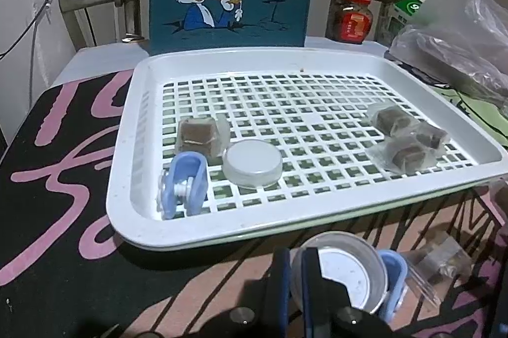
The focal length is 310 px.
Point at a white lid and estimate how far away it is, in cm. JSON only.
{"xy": [251, 162], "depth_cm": 19.4}
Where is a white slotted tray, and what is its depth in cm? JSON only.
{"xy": [300, 99], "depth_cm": 30.0}
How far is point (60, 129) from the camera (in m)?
0.229
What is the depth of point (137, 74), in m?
0.257
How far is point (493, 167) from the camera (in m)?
0.212
